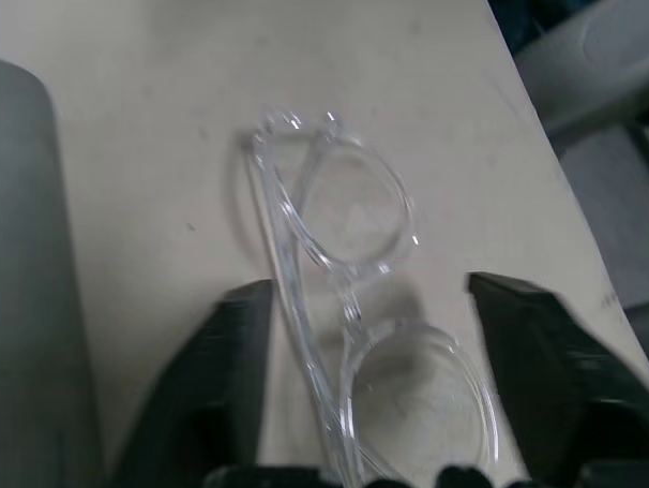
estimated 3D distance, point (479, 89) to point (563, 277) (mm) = 66
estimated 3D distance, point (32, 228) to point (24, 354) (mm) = 32
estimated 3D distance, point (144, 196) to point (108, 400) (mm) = 56
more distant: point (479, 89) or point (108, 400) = point (479, 89)
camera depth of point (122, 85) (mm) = 133
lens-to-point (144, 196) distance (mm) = 124
